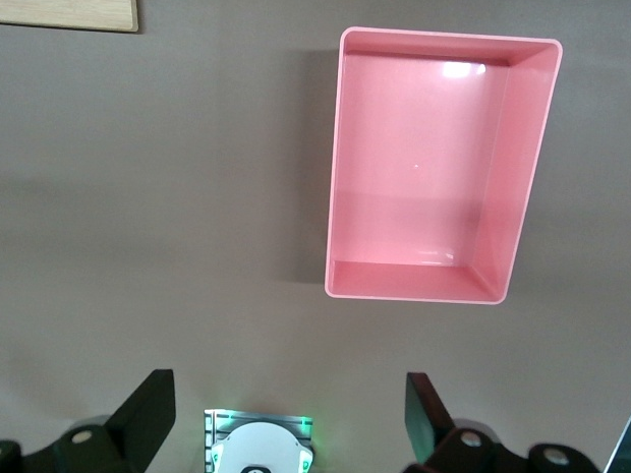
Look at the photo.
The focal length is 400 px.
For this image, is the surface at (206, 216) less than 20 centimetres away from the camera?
Nope
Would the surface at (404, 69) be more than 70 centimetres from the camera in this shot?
Nope
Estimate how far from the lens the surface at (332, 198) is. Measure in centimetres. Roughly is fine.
Close to 48 centimetres.
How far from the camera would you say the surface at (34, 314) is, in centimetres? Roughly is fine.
Approximately 65 centimetres.
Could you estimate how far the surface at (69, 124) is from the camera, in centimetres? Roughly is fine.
55 centimetres.
